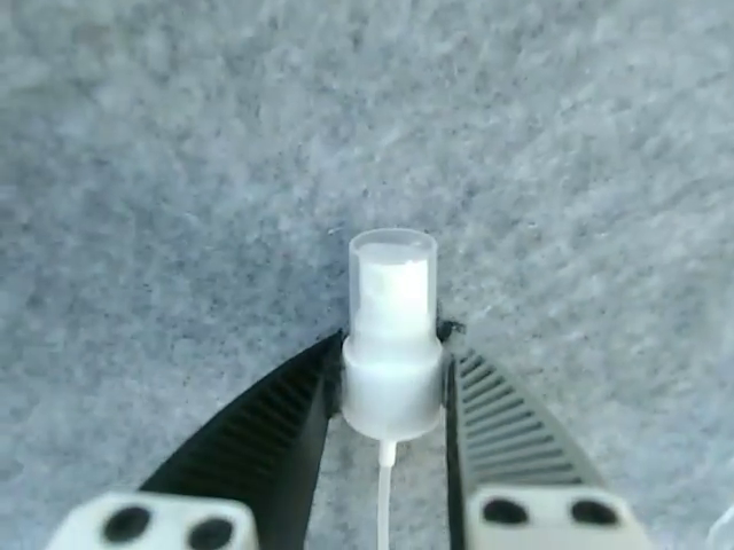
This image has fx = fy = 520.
Of the spot at (110, 504) and the spot at (72, 207), the one sitting further away is the spot at (72, 207).
Of the spot at (87, 268) and the spot at (631, 45), the one sitting further away is the spot at (87, 268).
Of the spot at (576, 363) and the spot at (372, 207), the one sitting further away is the spot at (576, 363).
The spot at (364, 257) lies at roughly 0.101 m from the camera.
